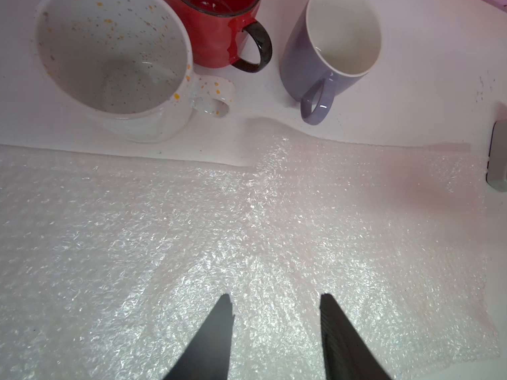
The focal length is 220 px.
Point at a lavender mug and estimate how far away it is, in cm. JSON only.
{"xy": [350, 29], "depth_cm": 24.2}
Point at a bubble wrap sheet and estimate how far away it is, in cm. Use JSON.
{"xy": [103, 247], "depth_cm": 20.7}
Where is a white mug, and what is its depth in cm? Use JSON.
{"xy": [112, 46], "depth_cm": 18.9}
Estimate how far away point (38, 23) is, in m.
0.130
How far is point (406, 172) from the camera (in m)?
0.328
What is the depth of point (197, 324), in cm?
22.8
